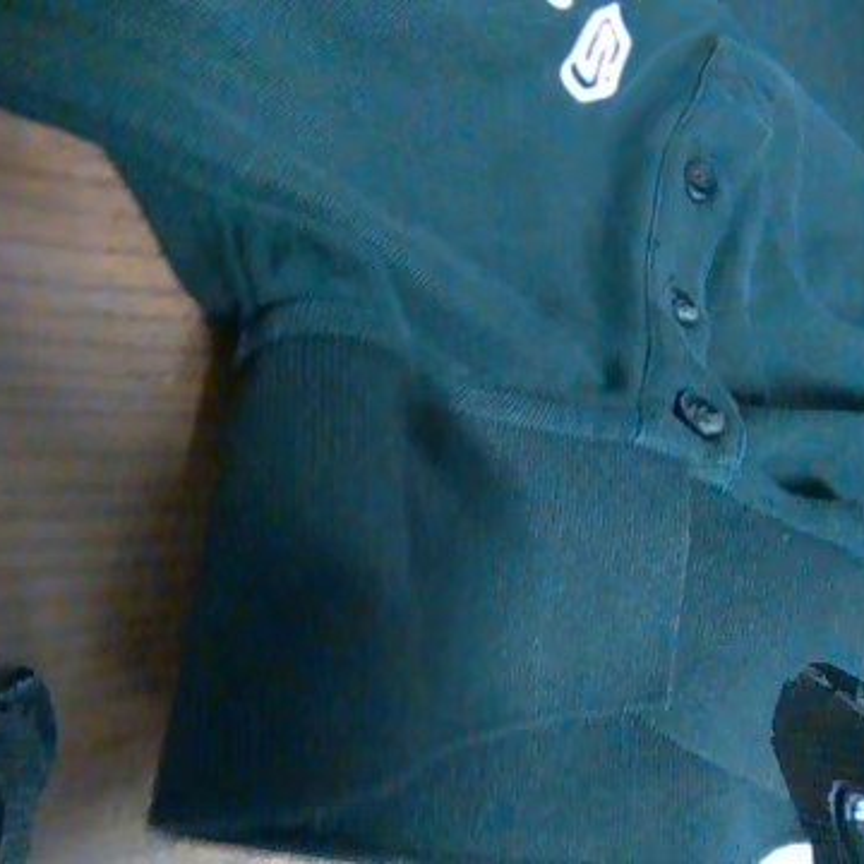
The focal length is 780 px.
Which way should the gripper move sideways to back away from the logo located at (589, 92), right or left, from the camera's view?
left
Suppose the image is mirrored so that its left and right trade places. Is the dark cloth located at (632, 428) then on the right or left side?
left
